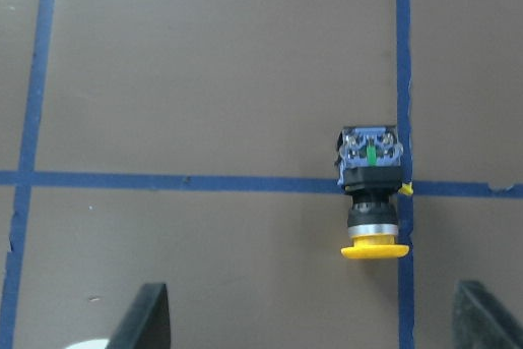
Are the gripper fingertips closer than 7.4 centimetres to the button?
No
